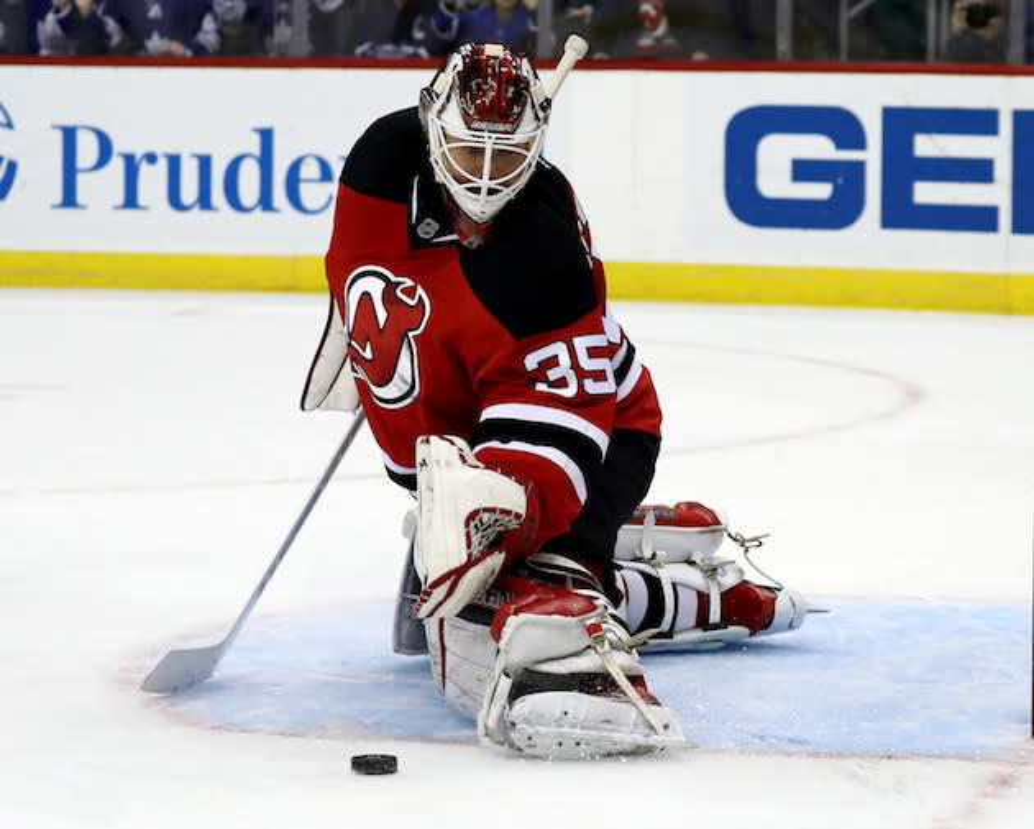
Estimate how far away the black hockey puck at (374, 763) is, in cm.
404.3
